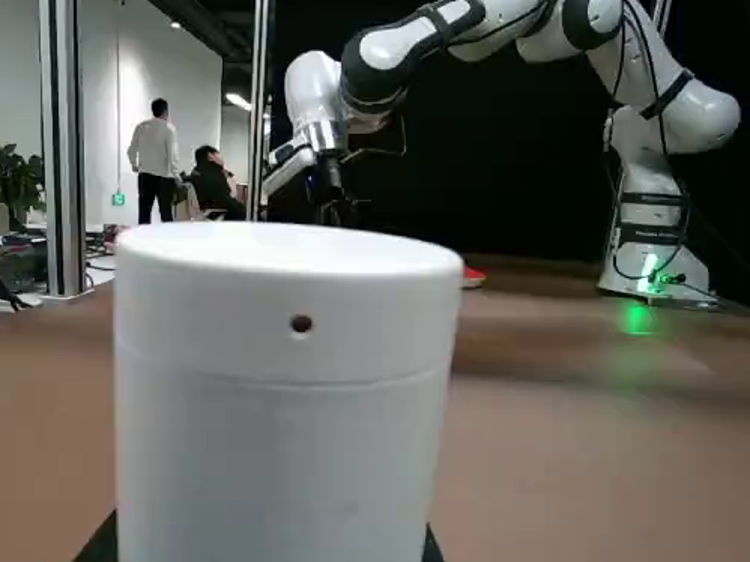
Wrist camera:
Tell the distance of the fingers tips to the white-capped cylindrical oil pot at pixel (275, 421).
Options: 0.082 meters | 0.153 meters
0.082 meters
